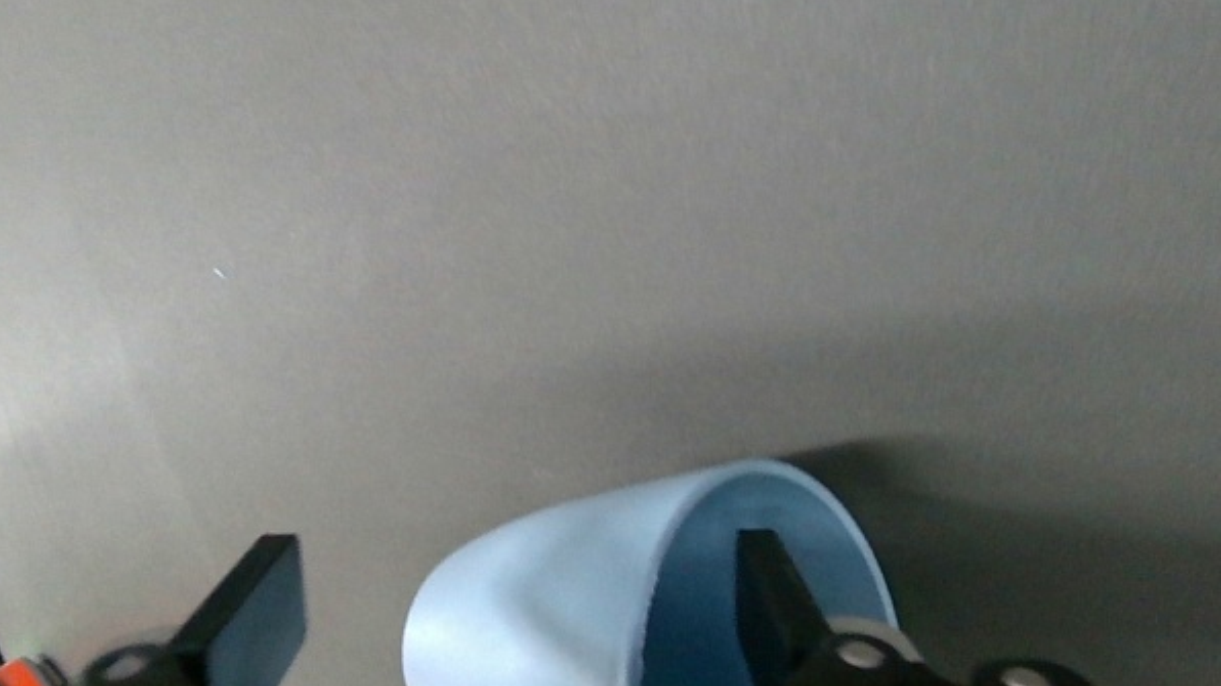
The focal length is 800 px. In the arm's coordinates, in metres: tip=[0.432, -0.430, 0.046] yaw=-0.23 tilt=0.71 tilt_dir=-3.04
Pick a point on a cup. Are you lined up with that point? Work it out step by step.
Cup: pixel (545, 658)
Where the gripper would land if it went straight down: (522, 587)
Offset right in the image ≈ 0.018 m
Offset up in the image ≈ 0.000 m
Image right, in the arm's axes = (cos(yaw), sin(yaw)) = (cos(-0.23), sin(-0.23)) = (0.974, -0.228)
Image up, in the arm's axes = (-sin(yaw), cos(yaw)) = (0.228, 0.974)
Move = offset right · image right + offset up · image up = 0.018 · (0.974, -0.228) + 0.000 · (0.228, 0.974) = (0.018, -0.004) m
Goal = tip + move = (0.432, -0.430) + (0.018, -0.004) = (0.450, -0.434) m
Distance to move = √(0.018² + (-0.004)²) = 0.018 m
Lined up (within 0.02 m)? 0.018 < 0.02, so yes
